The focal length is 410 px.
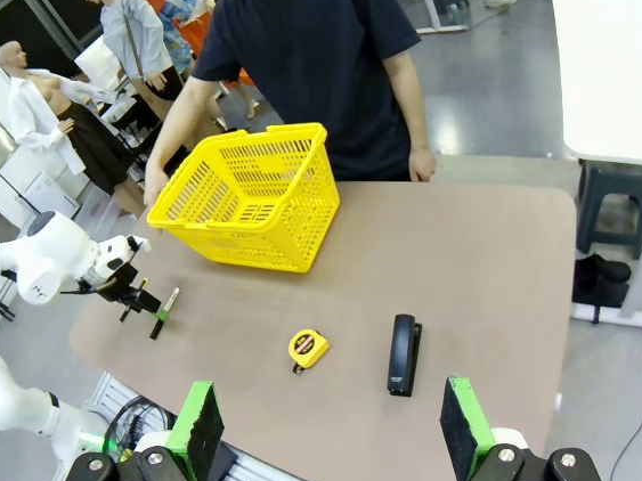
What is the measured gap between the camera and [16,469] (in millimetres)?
1976

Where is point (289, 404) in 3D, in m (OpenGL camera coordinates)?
(-0.053, -0.267, -0.640)

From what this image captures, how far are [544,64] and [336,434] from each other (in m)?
2.764

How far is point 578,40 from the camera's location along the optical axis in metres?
0.941

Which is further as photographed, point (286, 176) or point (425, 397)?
point (286, 176)

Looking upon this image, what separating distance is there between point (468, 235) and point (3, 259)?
0.855 meters

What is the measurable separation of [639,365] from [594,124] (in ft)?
3.182

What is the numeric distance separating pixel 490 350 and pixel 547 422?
140mm

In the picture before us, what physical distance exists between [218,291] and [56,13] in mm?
4326

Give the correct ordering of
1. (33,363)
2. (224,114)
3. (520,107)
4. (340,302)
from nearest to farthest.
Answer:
1. (340,302)
2. (520,107)
3. (33,363)
4. (224,114)

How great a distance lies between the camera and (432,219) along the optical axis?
0.753 metres

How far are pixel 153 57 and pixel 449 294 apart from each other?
6.446 ft

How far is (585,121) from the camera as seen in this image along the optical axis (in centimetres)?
75.8

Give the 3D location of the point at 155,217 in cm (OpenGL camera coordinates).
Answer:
(-34.5, 5.1, -81.9)

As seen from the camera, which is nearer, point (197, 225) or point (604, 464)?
point (197, 225)

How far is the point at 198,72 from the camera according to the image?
934 millimetres

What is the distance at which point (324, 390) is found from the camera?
62.9 centimetres

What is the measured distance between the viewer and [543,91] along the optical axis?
219.8 centimetres

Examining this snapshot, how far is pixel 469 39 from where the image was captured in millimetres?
2879

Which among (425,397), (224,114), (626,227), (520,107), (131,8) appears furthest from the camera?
(224,114)

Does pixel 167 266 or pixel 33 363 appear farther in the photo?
pixel 33 363

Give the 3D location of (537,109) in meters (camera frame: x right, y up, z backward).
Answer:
(1.259, 0.777, -2.114)

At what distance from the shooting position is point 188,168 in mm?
890
